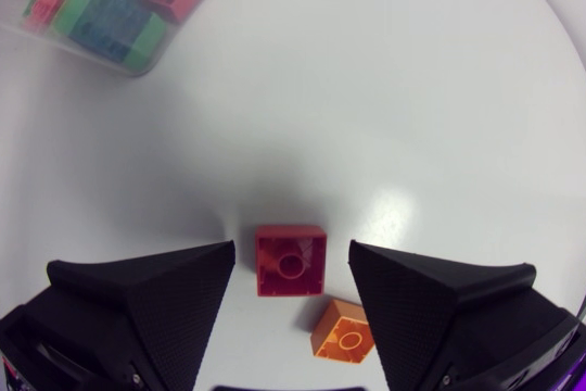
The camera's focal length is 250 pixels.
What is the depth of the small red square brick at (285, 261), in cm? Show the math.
True size ≈ 3.3 cm
Opposite edges: (255, 261), (325, 261)
Size in pixels = 325 − 255 = 70 px
Distance = focal length × true size / size in pixels = 250 × 3.3 / 70 = 11.8 cm
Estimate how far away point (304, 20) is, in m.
0.12
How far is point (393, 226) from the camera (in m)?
0.13
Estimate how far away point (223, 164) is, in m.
0.12
